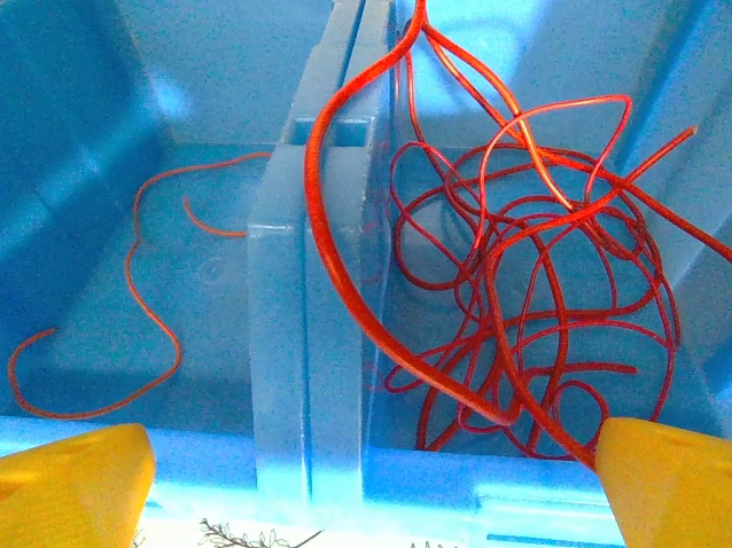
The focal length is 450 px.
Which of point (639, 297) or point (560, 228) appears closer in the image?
point (639, 297)

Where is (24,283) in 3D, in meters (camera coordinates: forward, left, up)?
(0.188, 0.144, -0.004)

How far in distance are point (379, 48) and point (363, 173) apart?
6.0 cm

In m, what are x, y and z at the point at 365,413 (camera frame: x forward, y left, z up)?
(0.103, 0.000, -0.032)

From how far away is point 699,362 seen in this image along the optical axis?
178 millimetres

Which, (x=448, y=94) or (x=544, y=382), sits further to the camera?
(x=448, y=94)

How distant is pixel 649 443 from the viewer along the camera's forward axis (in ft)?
0.253

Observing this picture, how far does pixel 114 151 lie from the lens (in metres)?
0.241

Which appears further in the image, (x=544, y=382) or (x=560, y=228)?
(x=560, y=228)

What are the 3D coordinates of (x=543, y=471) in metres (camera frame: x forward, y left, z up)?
(0.107, -0.043, -0.048)

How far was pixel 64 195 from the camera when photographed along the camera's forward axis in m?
0.208

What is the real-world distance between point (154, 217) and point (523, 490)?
228 millimetres

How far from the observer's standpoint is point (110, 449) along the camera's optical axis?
0.267 feet

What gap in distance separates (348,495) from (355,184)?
2.74 inches

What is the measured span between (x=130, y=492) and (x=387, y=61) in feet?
0.393

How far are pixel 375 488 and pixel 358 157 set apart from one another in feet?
0.250

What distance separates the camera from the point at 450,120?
0.269 metres

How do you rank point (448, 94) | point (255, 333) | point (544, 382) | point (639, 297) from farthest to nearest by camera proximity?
point (448, 94) → point (639, 297) → point (544, 382) → point (255, 333)

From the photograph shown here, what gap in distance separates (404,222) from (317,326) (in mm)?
159

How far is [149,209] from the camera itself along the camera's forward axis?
254mm

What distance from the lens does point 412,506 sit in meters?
0.103

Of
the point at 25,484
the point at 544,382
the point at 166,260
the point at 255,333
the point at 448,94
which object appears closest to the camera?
the point at 25,484

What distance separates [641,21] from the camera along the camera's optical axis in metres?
0.216
